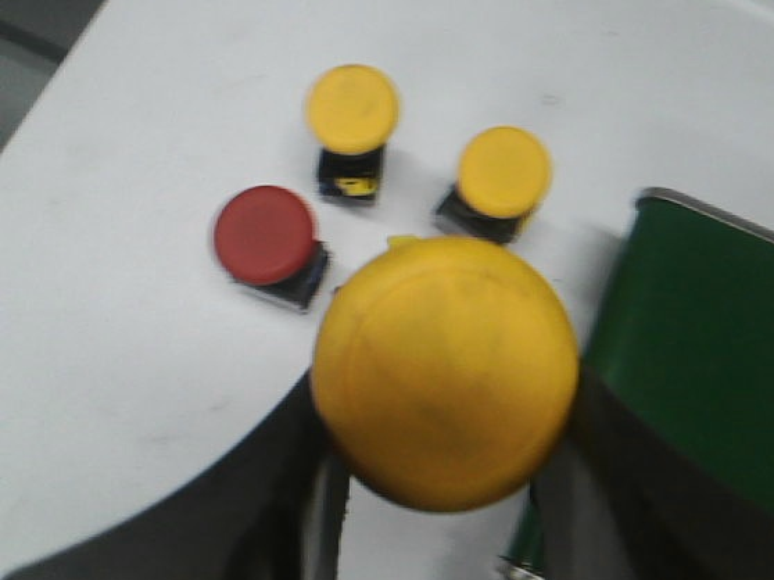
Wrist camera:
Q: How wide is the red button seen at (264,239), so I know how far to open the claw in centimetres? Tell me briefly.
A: Somewhere near 3.6 centimeters.
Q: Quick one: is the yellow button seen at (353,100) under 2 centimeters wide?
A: No
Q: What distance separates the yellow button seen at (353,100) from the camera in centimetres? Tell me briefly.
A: Around 27.0 centimeters.
